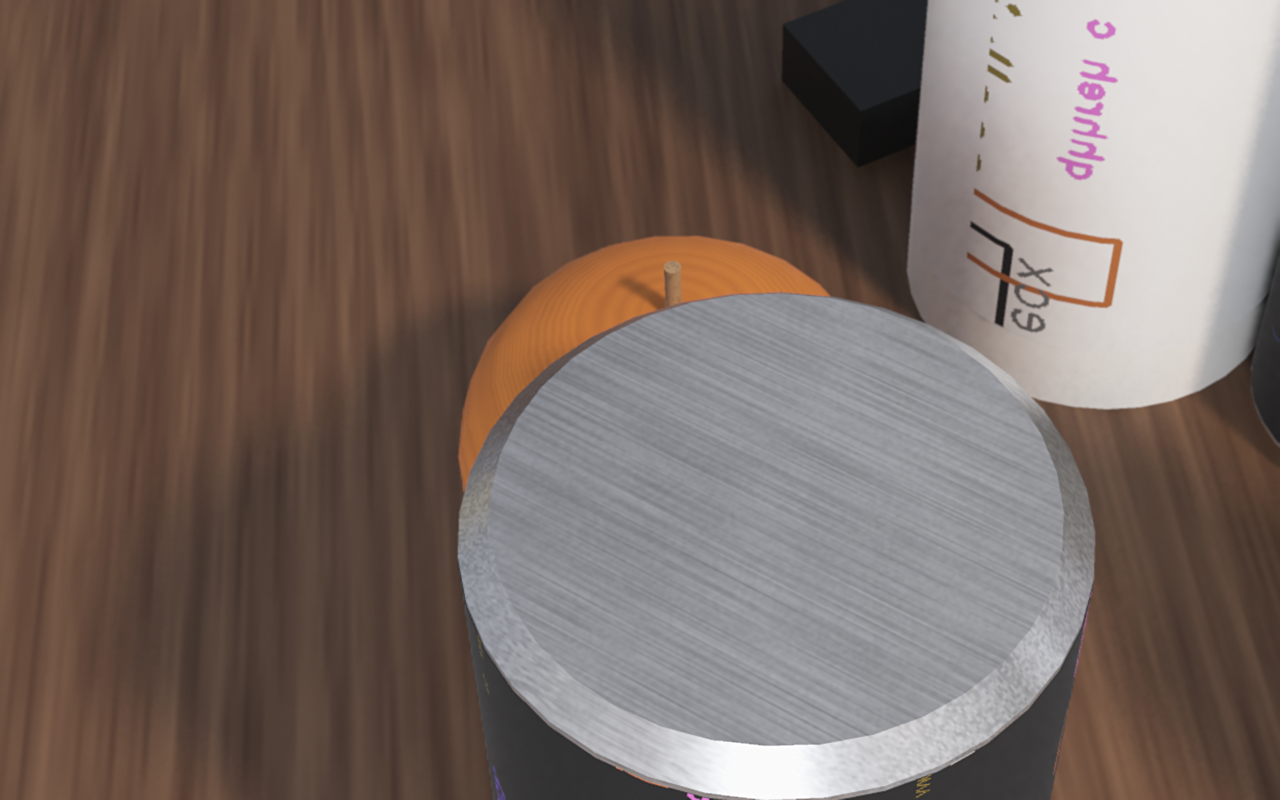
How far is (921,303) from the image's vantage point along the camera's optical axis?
43.1cm

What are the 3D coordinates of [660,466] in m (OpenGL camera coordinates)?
(0.002, -0.008, -0.270)

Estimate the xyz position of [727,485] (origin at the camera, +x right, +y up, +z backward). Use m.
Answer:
(0.010, -0.010, -0.268)

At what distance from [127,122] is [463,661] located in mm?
155

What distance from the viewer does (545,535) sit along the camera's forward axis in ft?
0.865

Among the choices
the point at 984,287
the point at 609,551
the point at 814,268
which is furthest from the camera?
the point at 814,268

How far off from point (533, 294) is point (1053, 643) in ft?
0.439

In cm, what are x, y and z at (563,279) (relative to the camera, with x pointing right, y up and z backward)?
(-1.2, 1.9, -36.0)

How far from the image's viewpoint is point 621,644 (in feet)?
0.831

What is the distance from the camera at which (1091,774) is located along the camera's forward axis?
0.367 metres

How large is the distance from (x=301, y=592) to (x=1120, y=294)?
14.9cm

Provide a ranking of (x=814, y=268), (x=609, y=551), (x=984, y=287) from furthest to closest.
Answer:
(x=814, y=268)
(x=984, y=287)
(x=609, y=551)

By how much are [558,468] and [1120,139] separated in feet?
0.457

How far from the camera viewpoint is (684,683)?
0.820 feet

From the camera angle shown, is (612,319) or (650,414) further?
(612,319)

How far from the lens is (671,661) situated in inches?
9.91

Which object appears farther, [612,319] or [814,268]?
[814,268]

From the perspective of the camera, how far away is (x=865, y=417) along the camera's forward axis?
0.274m

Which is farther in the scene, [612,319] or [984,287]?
[984,287]

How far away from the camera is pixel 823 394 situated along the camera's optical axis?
10.87 inches

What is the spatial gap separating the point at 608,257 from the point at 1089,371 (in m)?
0.099

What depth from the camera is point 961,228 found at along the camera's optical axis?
15.86 inches

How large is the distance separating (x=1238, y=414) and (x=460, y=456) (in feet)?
0.476
